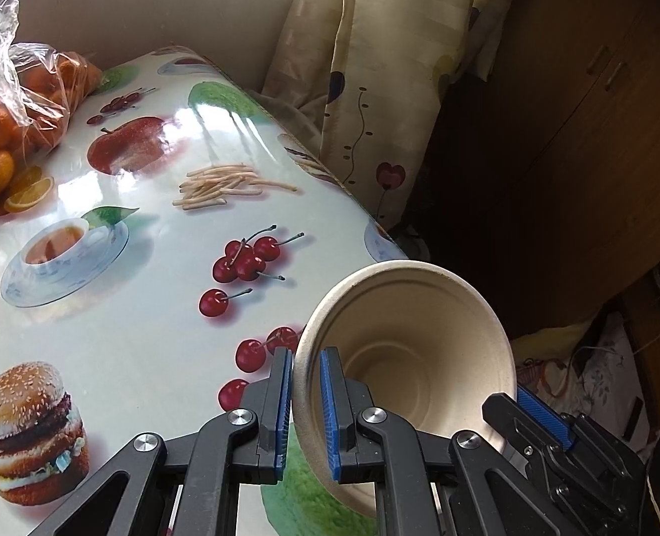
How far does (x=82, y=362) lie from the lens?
126 mm

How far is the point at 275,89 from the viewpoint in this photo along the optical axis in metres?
0.530

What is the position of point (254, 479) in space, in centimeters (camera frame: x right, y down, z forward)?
(-1.8, 5.4, 6.4)

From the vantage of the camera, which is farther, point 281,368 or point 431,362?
point 431,362

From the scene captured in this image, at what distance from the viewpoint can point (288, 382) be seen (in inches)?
3.83

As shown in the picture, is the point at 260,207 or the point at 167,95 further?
the point at 167,95

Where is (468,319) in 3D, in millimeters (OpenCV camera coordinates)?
(82, 30, 167)

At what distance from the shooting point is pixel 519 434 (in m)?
0.116

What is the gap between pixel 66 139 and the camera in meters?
0.201

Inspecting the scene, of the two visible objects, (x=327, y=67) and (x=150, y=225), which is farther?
(x=327, y=67)

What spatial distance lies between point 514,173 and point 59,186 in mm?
855

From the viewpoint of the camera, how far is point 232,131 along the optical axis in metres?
0.254

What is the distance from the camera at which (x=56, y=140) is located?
18.2cm

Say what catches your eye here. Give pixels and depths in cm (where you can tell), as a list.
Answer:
- dark wooden cabinet (579, 143)
- fruit-print table (130, 333): 14.7 cm
- beige paper bowl (410, 343): 18.0 cm

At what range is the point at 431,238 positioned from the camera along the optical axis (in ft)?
2.862

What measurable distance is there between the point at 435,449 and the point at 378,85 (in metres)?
0.383

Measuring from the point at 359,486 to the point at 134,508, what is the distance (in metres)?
0.096

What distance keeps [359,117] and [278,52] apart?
10.69 inches
